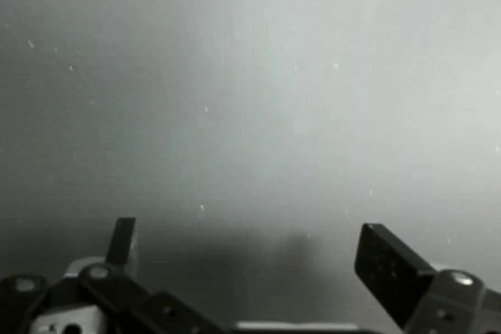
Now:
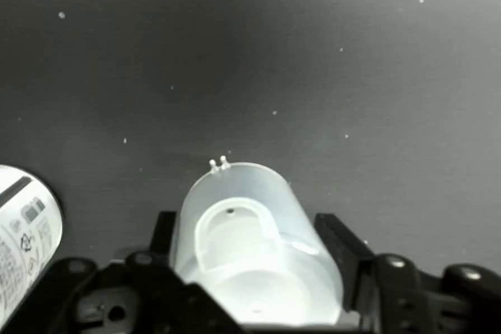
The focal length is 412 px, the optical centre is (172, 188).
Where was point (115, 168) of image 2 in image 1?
out of view
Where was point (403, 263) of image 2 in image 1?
on the gripper
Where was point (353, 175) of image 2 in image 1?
out of view
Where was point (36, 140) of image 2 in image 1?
out of view
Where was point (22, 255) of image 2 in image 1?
out of view
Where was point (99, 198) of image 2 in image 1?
out of view
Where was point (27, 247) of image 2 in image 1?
out of view
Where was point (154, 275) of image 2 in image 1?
on the gripper
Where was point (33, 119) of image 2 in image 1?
out of view
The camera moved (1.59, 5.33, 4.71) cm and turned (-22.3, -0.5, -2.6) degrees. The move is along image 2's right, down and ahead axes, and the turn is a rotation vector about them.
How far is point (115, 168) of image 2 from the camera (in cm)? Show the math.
Match in image 1: out of view, so can't triangulate
Depth ~ 20.4 cm
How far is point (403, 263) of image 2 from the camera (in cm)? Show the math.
Match in image 1: it moves with the camera, so can't triangulate
Depth ~ 12.2 cm
